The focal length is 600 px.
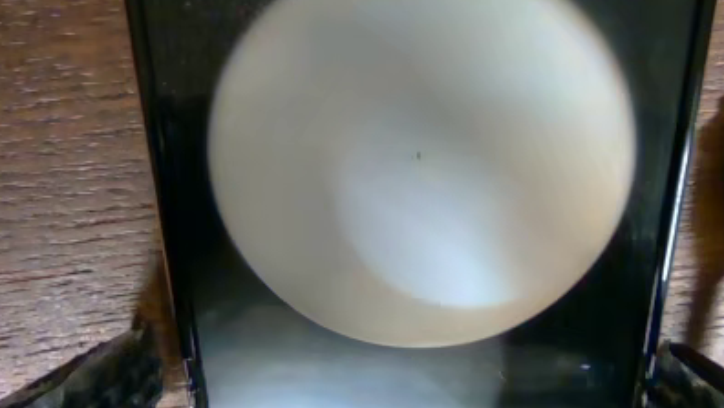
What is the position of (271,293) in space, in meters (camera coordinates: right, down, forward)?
(-0.013, 0.012, 0.086)

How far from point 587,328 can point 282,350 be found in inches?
1.79

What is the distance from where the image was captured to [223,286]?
0.09 m

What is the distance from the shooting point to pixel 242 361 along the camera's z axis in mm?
93

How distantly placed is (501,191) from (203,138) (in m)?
0.04

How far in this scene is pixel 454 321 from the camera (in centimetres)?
8.5

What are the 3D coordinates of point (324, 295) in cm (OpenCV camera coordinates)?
(-0.5, 1.3, 8.5)

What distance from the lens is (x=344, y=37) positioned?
0.227 feet

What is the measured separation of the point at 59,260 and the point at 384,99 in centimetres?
5.9

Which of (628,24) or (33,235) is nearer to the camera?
(628,24)

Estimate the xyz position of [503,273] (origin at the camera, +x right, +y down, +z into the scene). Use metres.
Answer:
(0.020, 0.009, 0.081)

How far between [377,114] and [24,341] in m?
0.07

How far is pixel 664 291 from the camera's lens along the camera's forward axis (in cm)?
8.8

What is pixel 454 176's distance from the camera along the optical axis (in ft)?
0.24

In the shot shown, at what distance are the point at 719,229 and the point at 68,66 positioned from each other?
98 millimetres

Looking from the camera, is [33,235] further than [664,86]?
Yes

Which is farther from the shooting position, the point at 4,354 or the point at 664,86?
the point at 4,354

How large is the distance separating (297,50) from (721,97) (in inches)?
2.31

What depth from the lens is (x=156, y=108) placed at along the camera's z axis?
0.257ft

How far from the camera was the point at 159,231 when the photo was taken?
93 mm

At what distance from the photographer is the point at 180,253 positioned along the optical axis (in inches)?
3.40
